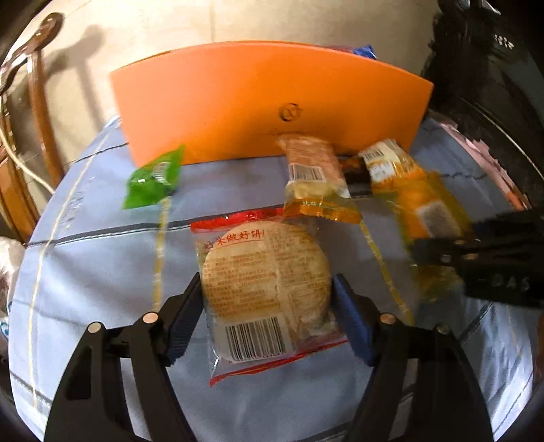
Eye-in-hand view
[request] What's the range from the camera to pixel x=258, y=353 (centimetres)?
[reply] Approximately 8.2 cm.
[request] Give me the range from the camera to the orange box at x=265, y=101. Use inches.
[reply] About 6.0 in from the camera.
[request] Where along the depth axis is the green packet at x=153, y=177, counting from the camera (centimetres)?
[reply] Roughly 14.1 cm from the viewpoint.
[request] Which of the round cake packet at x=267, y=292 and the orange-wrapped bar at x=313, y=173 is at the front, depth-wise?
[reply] The nearer one is the round cake packet.
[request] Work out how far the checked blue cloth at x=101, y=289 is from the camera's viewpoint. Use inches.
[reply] 4.0 in from the camera.
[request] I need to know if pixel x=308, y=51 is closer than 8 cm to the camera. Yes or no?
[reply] No
